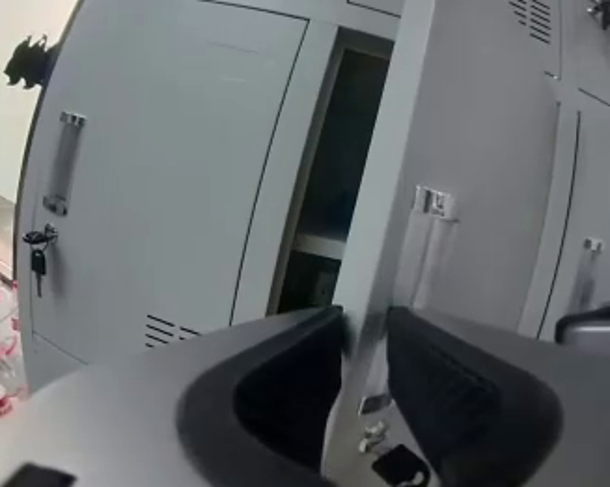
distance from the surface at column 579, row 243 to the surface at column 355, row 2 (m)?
0.364 m.
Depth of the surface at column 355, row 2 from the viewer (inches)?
8.2 in.
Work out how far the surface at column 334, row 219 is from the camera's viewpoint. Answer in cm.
25.5 cm.
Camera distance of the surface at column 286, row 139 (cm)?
23.9 cm.
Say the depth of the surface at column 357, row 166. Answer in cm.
24.4 cm.
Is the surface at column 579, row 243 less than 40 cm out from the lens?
Yes.
